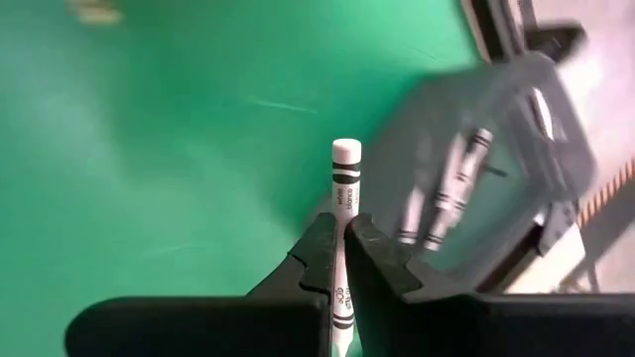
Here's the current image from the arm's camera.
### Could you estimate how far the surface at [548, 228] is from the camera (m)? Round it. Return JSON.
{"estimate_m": 0.35}

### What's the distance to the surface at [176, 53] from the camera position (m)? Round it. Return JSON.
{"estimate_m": 0.18}

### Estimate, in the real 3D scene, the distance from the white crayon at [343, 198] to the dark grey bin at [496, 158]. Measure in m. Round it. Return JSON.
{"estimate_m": 0.26}

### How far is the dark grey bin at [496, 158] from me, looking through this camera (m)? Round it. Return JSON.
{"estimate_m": 0.30}

